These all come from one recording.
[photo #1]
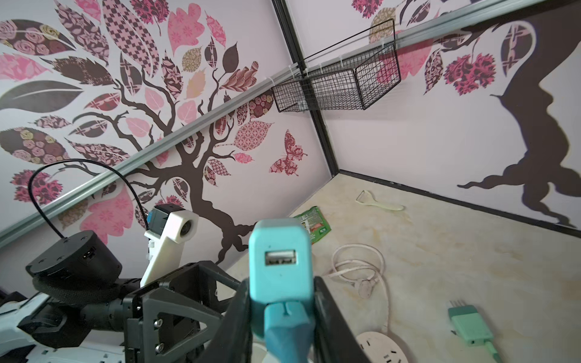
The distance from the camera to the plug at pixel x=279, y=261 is 8 cm.
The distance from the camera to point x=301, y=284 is 8 cm.
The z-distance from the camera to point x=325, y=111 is 83 cm.
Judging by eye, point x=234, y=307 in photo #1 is 7 cm from the camera.
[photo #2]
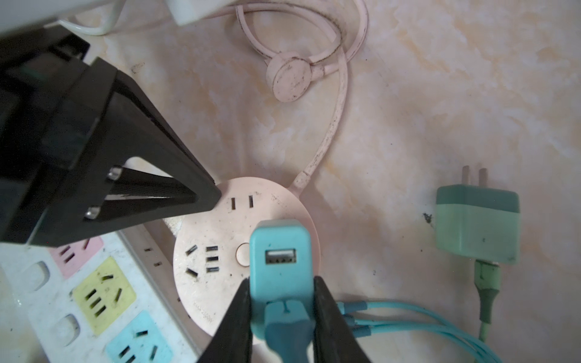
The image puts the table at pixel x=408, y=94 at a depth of 18 cm.
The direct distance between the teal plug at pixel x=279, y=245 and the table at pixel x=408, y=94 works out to 18 cm.
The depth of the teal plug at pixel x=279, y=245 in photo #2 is 8 cm.
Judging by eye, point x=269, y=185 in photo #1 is 82 cm from the camera.
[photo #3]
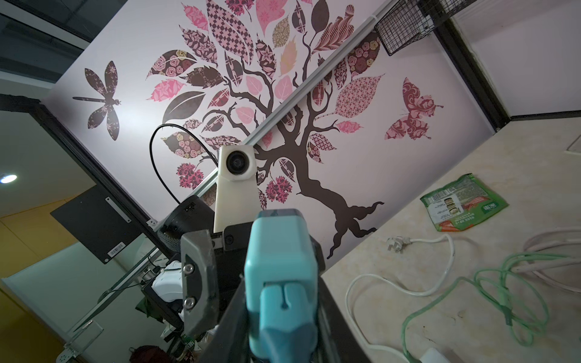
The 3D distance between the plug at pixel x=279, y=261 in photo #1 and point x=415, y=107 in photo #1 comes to 62 cm.
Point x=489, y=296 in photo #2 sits 14 cm from the camera.
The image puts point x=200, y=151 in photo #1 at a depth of 67 cm.
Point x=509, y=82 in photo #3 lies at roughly 54 cm from the camera.
